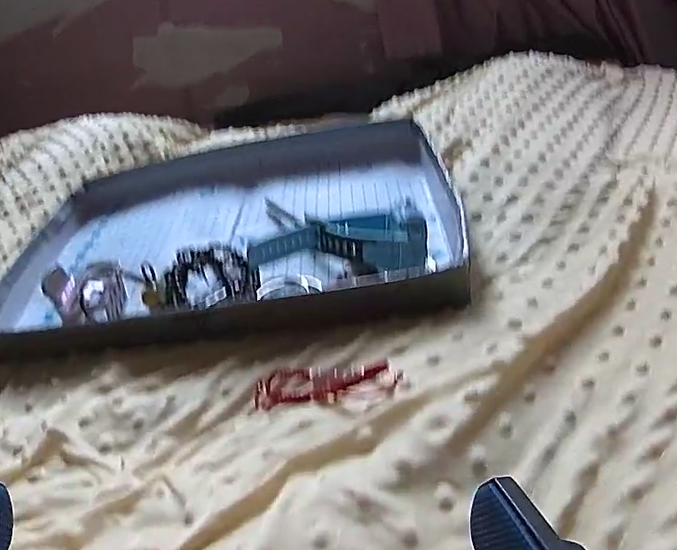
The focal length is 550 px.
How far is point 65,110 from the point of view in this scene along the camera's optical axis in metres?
1.306

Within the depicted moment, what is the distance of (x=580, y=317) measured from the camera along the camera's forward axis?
0.267 m

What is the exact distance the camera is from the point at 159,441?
0.804ft

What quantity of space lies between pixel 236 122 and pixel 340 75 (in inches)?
11.72

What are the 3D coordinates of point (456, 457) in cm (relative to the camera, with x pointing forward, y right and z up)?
(20.3, 4.8, -7.0)

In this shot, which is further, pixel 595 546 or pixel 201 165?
pixel 201 165

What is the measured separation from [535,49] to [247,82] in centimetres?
69.8

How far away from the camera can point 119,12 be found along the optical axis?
118.9cm

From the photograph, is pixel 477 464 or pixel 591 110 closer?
pixel 477 464

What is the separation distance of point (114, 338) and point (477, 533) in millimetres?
276

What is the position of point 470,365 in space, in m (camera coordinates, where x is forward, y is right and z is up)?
(0.247, 0.062, -0.040)

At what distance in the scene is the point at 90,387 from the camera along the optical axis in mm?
285

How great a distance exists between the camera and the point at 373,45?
1.210 metres

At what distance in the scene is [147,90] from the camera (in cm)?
128.3

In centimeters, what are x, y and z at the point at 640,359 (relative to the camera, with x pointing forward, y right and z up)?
(23.2, 14.7, -3.6)

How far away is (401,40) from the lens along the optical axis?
114.2 cm

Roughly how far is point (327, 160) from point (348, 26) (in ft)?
2.755

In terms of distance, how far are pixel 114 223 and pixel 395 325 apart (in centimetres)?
31.7

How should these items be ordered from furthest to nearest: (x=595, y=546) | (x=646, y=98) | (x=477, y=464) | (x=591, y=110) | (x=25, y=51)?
(x=25, y=51) → (x=646, y=98) → (x=591, y=110) → (x=477, y=464) → (x=595, y=546)

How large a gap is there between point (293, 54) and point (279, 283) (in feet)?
3.347

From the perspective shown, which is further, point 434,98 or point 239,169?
point 434,98

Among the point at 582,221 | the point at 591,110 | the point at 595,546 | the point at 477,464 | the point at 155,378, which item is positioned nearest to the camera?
the point at 595,546

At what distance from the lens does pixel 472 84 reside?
614 millimetres
